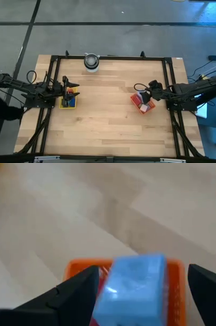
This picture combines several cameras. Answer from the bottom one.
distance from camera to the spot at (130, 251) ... 22 centimeters
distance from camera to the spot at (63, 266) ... 25 centimeters
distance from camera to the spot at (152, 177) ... 25 centimeters
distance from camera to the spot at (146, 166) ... 26 centimeters
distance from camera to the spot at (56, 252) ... 27 centimeters
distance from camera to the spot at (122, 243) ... 23 centimeters
